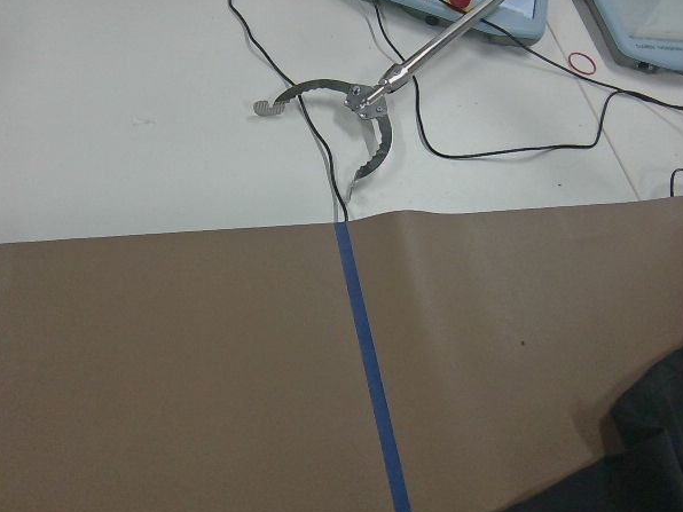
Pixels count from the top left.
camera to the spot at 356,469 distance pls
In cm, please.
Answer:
33.5 cm.
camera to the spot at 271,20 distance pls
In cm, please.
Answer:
66.5 cm.
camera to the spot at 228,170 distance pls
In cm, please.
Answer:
54.7 cm.
